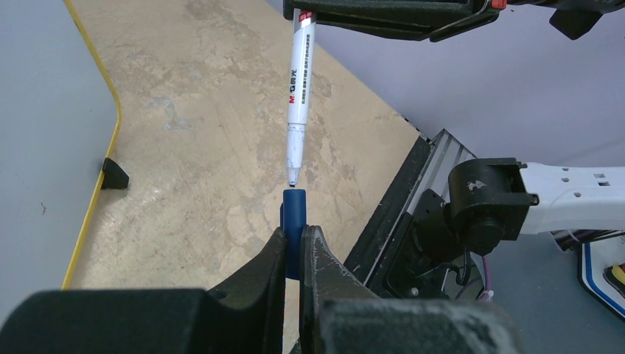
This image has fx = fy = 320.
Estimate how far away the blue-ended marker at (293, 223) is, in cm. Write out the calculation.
Physical span ~ 4.1 cm
Edges: (293, 189), (293, 279)
Span in the image = 279 - 189 = 90 px
Distance = focal length * physical span / span in the image = 320 * 4.1 / 90 = 14.6 cm
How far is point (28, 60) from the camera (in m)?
0.185
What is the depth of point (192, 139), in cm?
35.8
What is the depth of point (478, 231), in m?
0.316
